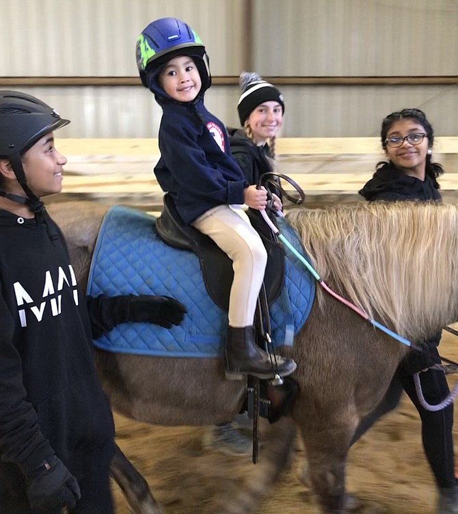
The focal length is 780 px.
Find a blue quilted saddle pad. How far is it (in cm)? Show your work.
Position in the image: (180, 281)
Edge pixels: (91, 267), (305, 320)
Size in the image = sqrt((305 - 91)^2 + (320 - 267)^2) = 220 px
Actual size ≈ 64.3 cm
Depth = focal length * actual size / size in the image = 780 * 64.3 / 220 = 228.0 cm
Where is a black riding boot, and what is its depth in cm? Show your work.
Position in the image: (251, 356)
Edge pixels: (225, 342), (288, 374)
Size in the image = sqrt((288 - 225)^2 + (374 - 342)^2) = 71 px
Actual size ≈ 19.7 cm
Depth = focal length * actual size / size in the image = 780 * 19.7 / 71 = 216.4 cm
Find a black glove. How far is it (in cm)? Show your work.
Position in the image: (132, 311)
Edge pixels: (89, 313), (185, 309)
Size in the image = sqrt((185 - 89)^2 + (313 - 309)^2) = 96 px
Actual size ≈ 27.5 cm
Depth = focal length * actual size / size in the image = 780 * 27.5 / 96 = 223.4 cm
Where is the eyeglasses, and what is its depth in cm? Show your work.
Position in the image: (402, 139)
Edge pixels: (385, 143), (424, 137)
Size in the image = sqrt((424 - 385)^2 + (143 - 137)^2) = 39 px
Actual size ≈ 13.0 cm
Depth = focal length * actual size / size in the image = 780 * 13.0 / 39 = 260.0 cm
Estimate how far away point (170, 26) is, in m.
2.219
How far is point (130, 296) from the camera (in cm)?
224.4
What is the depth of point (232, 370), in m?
2.230
